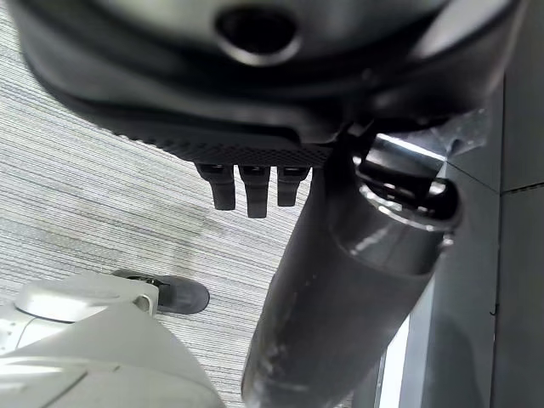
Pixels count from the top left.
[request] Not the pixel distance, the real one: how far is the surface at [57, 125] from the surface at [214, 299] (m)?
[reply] 0.442 meters
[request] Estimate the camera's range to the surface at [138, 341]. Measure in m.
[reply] 0.137 meters
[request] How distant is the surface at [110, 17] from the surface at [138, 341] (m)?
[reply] 0.146 meters
